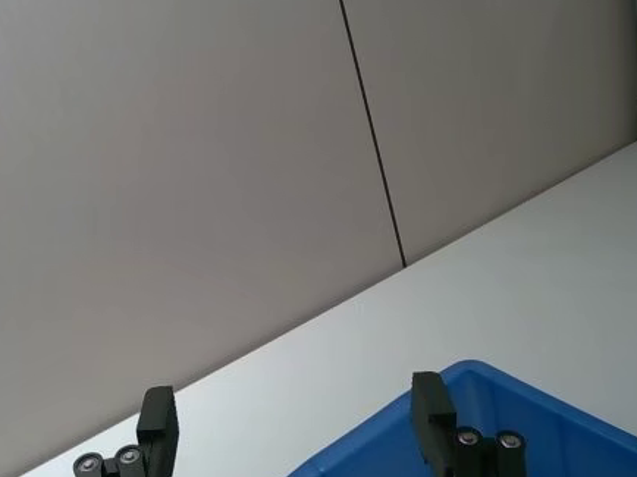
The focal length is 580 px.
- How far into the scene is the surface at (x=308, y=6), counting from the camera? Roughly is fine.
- Around 55 cm.
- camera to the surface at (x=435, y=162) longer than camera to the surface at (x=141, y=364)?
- Yes.
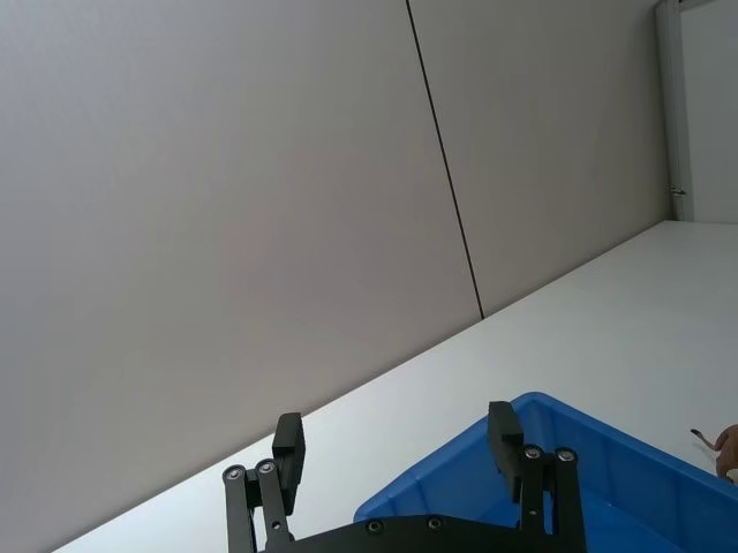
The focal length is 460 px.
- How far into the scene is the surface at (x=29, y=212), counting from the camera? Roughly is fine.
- Around 41 cm.
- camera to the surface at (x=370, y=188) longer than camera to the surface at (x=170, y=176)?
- Yes.
